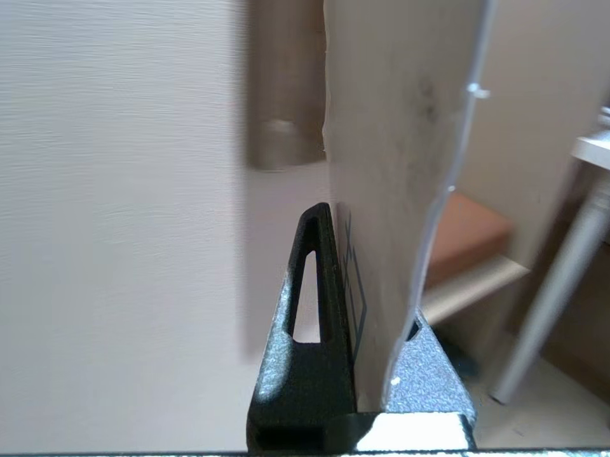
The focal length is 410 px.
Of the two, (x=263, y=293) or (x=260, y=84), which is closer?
(x=260, y=84)

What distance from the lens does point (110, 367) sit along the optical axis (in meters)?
0.243

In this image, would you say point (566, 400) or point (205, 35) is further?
point (566, 400)

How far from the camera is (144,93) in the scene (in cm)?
18.2

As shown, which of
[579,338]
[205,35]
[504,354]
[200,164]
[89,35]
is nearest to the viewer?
[89,35]

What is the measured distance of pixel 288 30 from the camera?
0.191 metres

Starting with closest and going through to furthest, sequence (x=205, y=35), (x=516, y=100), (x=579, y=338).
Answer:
1. (x=205, y=35)
2. (x=516, y=100)
3. (x=579, y=338)

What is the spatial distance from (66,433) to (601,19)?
0.894 meters

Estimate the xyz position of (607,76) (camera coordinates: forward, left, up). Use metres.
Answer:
(0.693, -0.502, 0.253)

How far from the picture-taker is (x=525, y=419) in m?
1.020

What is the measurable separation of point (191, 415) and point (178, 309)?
0.109 metres

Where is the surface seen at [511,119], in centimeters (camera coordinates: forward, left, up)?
(84.4, -41.8, 22.2)

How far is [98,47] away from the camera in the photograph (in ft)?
0.535

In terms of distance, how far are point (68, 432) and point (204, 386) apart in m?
0.091

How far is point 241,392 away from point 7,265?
0.699 feet

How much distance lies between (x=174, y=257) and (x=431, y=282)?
61.5cm

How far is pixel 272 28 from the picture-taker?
0.617 feet

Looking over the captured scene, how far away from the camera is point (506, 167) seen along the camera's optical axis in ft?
2.883

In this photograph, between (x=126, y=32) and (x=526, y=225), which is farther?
(x=526, y=225)

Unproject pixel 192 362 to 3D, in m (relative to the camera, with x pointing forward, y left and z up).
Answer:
(0.285, 0.079, -0.094)

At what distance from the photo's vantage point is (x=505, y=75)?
83.1 cm

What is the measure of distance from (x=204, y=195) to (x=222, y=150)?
0.027m

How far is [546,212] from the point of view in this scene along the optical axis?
83.2 centimetres
